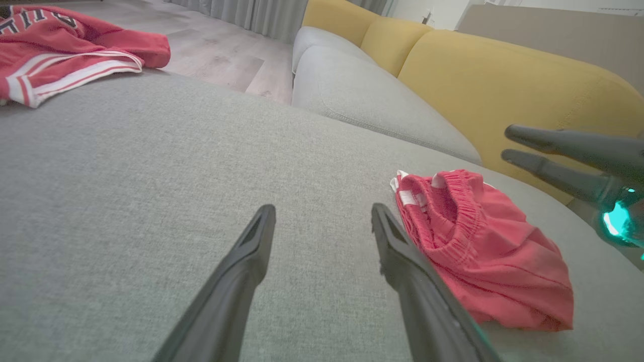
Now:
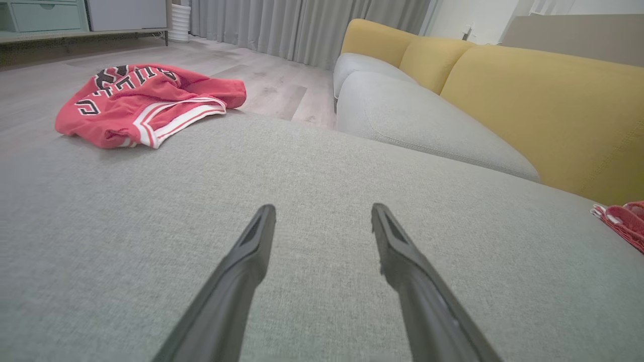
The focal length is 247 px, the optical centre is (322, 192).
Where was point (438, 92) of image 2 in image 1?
[396, 75]
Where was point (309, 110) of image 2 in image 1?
[264, 85]
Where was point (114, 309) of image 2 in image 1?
out of view
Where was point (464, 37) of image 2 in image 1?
[423, 21]
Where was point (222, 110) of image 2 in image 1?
[137, 68]
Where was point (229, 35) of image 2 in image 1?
out of view
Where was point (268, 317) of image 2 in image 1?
[144, 315]
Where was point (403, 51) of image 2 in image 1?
[365, 30]
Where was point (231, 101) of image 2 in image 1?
[152, 59]
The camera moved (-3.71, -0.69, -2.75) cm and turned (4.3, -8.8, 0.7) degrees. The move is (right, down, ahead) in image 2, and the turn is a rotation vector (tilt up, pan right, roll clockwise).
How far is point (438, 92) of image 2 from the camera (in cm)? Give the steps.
In image 1: (396, 75)
Lens distortion: small
Corrected for the turn = (396, 75) rotated by (-4.3, 8.8, -0.7) degrees = (435, 90)
Shift in x = 435 - 438 = -3 px, too small to triangulate
Depth by eye ≈ 161.1 cm
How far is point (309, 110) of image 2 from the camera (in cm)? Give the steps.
In image 1: (264, 85)
Lens distortion: small
Corrected for the turn = (264, 85) rotated by (-4.3, 8.8, -0.7) degrees = (303, 109)
Shift in x = 303 - 309 = -6 px, too small to triangulate
Depth by eye ≈ 172.5 cm
